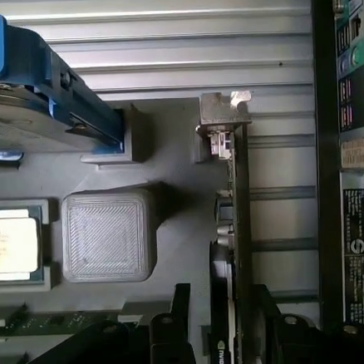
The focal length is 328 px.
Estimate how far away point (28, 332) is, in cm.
21.3
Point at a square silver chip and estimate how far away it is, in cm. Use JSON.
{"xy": [8, 246], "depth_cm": 22.2}
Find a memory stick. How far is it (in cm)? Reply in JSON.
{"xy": [38, 322], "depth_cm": 22.4}
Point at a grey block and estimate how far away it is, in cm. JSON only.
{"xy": [110, 235], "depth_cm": 10.0}
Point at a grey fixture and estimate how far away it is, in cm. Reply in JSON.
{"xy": [172, 213], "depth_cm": 24.1}
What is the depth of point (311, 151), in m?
0.244
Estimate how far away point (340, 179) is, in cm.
22.5
